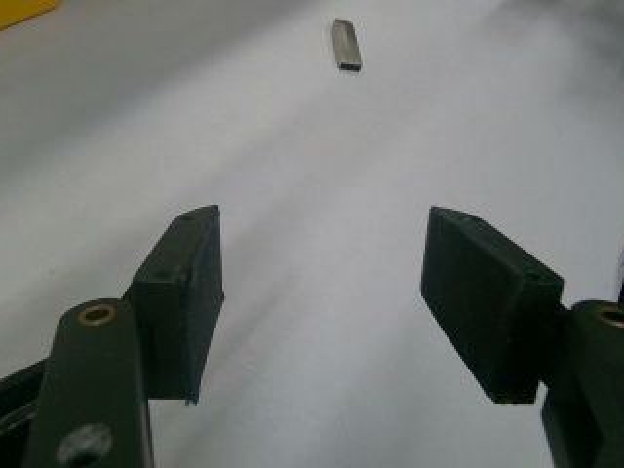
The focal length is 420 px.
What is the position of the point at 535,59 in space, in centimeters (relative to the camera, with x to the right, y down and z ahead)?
(14.9, -11.7, 29.3)

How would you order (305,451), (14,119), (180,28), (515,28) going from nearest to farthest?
1. (305,451)
2. (14,119)
3. (180,28)
4. (515,28)

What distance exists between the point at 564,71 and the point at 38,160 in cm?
32.0

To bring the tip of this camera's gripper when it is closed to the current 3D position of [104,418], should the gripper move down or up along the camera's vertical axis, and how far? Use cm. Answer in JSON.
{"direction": "down", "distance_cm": 2.0}

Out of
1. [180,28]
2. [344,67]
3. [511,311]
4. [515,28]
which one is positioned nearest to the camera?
[511,311]

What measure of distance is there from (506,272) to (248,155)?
0.134 meters

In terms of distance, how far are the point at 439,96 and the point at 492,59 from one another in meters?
0.064

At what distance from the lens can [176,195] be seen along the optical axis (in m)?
0.167

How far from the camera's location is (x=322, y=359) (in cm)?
15.5

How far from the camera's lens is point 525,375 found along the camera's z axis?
0.078 metres

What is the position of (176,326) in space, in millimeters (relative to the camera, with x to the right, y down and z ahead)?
(-23, 16, 71)

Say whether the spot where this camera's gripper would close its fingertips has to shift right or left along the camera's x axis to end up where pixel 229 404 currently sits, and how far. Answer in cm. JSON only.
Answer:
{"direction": "left", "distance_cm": 2.9}

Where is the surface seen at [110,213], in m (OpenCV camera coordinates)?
(-0.077, -0.008, 0.156)

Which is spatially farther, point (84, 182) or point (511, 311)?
point (84, 182)

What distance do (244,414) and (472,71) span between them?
238 millimetres

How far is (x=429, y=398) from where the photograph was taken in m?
0.159

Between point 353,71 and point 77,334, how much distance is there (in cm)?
21.2

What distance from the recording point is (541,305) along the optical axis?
0.243 feet

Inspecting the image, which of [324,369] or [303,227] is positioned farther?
[303,227]

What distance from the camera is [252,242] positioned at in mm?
168

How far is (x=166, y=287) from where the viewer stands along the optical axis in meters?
0.069

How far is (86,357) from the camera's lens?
57 millimetres

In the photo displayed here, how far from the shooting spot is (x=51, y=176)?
15.5 centimetres

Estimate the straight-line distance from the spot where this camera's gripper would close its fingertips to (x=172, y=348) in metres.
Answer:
0.051

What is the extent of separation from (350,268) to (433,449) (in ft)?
0.236

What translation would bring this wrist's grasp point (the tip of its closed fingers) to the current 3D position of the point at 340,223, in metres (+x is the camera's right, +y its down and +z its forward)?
(0.010, -0.007, 0.073)

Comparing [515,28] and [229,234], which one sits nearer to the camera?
[229,234]
